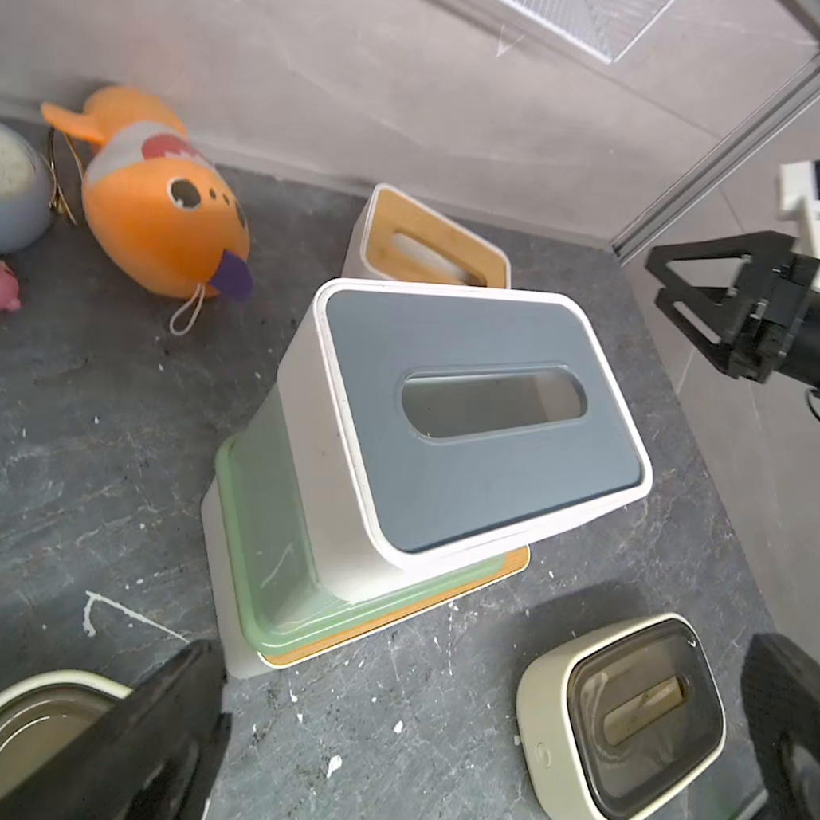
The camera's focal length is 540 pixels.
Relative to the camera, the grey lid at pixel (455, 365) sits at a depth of 0.257 metres.
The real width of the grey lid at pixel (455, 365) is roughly 0.111 metres.
